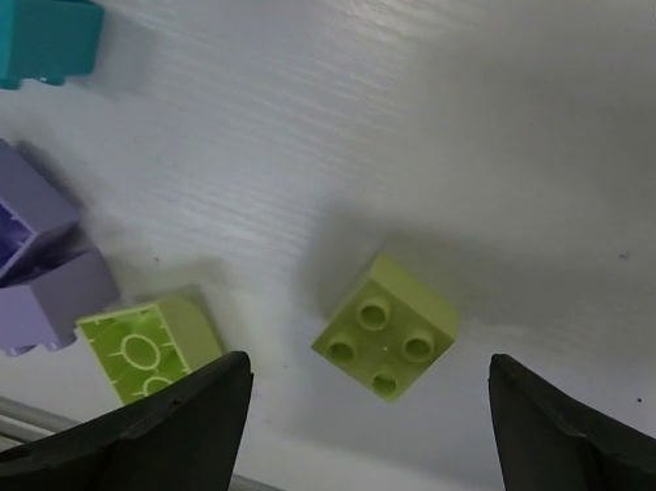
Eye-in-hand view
Query: find the forward offset of the purple bricks at (11,251) from the fingertips along the gripper's axis
I need it in millimeters.
Result: 29 mm or so.
Query: left or right of the jaws: the purple bricks at (11,251)
Result: Easy: left.
